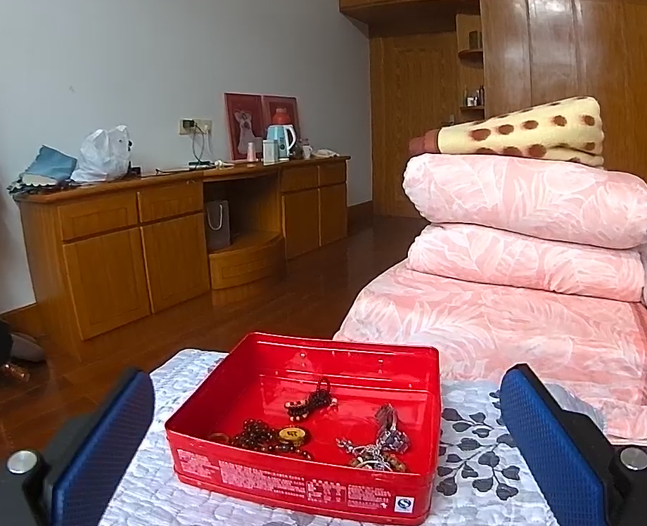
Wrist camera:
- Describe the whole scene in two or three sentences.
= A red tin holding strings of beads rests on a white quilted cover in the foreground, with a gripper finger on either side. Behind it are folded pink bedding topped by a yellow blanket with brown spots, and a long wooden cabinet with a flask and a white plastic bag on top. The room has a dark wooden floor and a pale wall.
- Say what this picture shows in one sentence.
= An open red tin with beaded jewellery in it sits on a quilted cloth between two blue and black gripper fingers.
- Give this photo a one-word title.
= Bedroom
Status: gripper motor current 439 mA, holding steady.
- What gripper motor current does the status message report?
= The reported gripper motor current is 439 mA.
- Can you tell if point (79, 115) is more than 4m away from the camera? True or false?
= false
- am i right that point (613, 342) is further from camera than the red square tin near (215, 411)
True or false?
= true
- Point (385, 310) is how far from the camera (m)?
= 0.97
